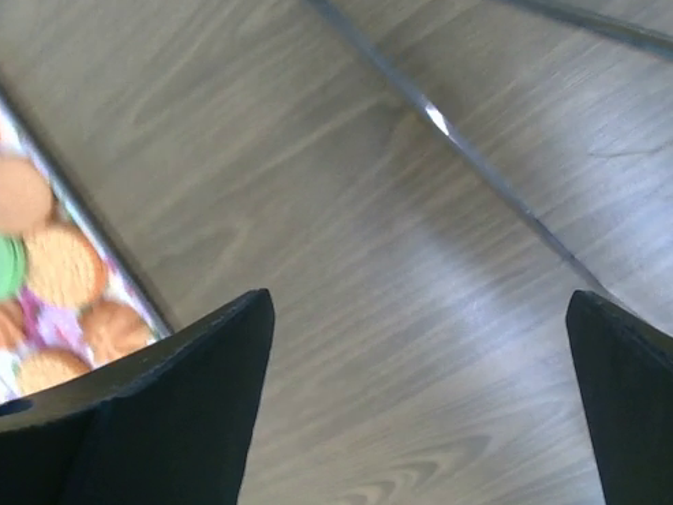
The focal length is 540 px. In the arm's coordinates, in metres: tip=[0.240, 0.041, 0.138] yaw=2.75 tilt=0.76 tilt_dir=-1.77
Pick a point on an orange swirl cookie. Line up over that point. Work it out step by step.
Orange swirl cookie: at (66, 275)
Going straight down, the gripper lands at: (458, 304)
Error right in the picture ~ -0.215 m
Error up in the picture ~ 0.014 m
Picture right, in the arm's axes = (cos(yaw), sin(yaw)) = (cos(2.75), sin(2.75)) = (-0.924, 0.382)
Picture up, in the arm's axes = (-sin(yaw), cos(yaw)) = (-0.382, -0.924)
Move = error right * picture right + error up * picture up = -0.215 * (-0.924, 0.382) + 0.014 * (-0.382, -0.924) = (0.193, -0.095) m
New position = tip + move = (0.240, 0.041) + (0.193, -0.095) = (0.433, -0.054) m
Distance to move = sqrt(0.193**2 + (-0.095)**2) = 0.215 m
Lined up before the move (within 0.02 m)? 0.215 >= 0.02, so no
